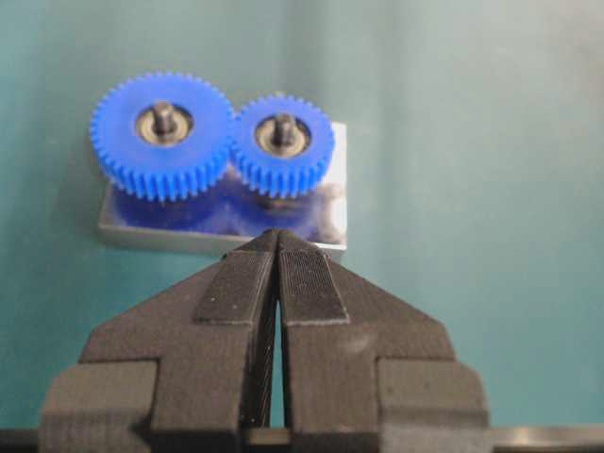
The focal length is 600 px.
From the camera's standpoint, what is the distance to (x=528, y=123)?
478 mm

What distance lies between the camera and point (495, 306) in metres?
0.384

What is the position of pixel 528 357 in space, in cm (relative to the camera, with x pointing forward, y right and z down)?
(36.6, 14.5, 8.2)

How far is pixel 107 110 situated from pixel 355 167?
6.95 inches

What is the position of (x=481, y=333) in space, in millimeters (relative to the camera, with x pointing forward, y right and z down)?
(372, 118, 69)

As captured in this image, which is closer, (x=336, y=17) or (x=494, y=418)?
(x=494, y=418)

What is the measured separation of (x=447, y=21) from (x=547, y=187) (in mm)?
190

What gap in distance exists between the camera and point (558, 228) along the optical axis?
42.2 cm

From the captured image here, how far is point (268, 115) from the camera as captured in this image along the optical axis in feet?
1.256

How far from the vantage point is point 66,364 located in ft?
1.113

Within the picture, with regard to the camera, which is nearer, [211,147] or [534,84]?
[211,147]

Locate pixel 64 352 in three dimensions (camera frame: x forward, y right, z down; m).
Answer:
(0.343, -0.130, 0.074)

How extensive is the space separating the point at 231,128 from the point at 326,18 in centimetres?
21.0

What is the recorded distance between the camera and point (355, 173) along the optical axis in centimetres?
43.4

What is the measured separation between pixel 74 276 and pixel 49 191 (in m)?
0.070

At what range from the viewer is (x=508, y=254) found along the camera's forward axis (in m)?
0.406

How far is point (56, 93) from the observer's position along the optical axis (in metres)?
0.452

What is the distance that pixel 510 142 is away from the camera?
46.4 cm

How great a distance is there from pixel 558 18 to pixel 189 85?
0.372 meters

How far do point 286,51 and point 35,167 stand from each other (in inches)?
8.63

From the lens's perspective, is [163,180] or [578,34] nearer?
[163,180]
